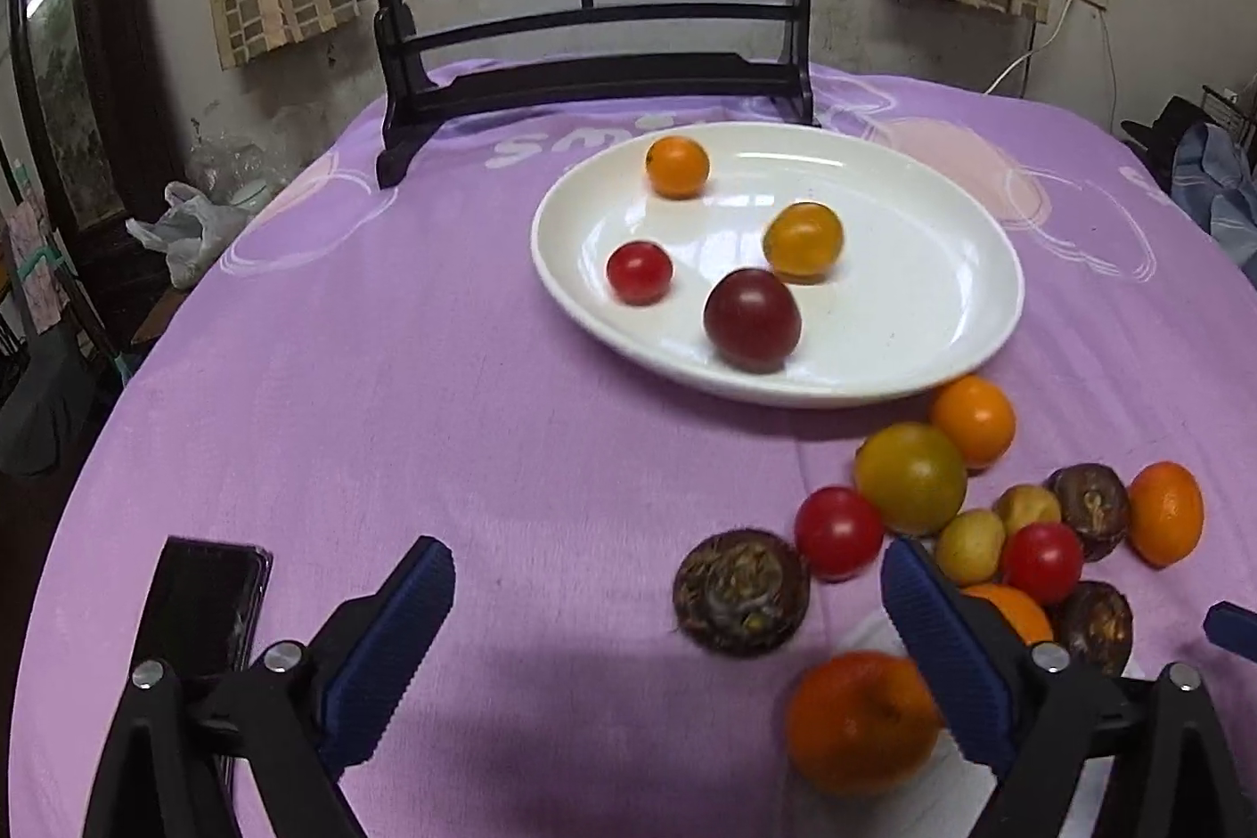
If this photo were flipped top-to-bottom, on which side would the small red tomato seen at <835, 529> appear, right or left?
right
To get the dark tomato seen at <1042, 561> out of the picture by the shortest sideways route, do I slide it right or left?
right
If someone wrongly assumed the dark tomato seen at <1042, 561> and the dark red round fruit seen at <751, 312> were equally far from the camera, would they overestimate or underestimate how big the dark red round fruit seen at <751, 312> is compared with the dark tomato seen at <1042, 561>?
underestimate
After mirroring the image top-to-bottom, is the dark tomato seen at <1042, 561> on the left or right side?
right
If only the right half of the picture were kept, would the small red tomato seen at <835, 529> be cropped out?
no
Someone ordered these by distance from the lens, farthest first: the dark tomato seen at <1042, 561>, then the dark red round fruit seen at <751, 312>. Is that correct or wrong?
wrong
